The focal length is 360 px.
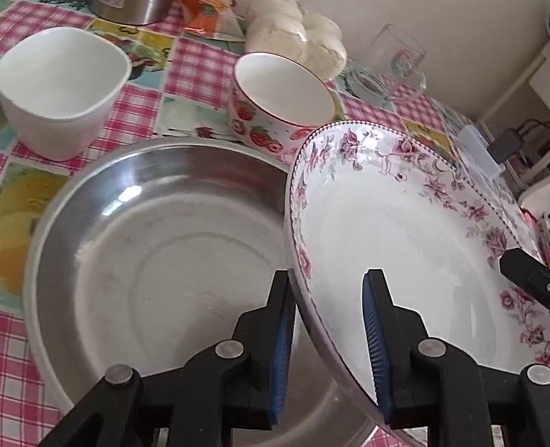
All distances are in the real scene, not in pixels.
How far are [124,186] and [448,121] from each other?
62.9cm

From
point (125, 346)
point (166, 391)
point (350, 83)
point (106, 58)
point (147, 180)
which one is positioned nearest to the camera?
point (166, 391)

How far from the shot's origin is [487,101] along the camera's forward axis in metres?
0.725

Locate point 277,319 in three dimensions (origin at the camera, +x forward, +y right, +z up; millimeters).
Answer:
(94, 0, -26)

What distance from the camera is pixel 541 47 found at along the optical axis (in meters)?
0.594

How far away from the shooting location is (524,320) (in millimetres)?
174

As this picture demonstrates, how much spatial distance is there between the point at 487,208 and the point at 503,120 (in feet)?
2.387

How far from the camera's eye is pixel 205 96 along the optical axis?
1.220 feet

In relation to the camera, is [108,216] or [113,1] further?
[113,1]

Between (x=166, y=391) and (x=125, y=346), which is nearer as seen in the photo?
(x=166, y=391)

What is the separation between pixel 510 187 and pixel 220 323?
2.168ft

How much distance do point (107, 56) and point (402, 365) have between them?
31.0cm

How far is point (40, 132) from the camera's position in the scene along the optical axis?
216 millimetres

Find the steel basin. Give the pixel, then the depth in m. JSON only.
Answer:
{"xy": [162, 254], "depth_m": 0.231}

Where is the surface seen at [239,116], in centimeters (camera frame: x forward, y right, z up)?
(32.5, -3.4, 9.9)

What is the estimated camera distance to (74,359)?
16.0cm

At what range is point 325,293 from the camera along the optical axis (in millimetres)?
135

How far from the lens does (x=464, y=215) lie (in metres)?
0.208
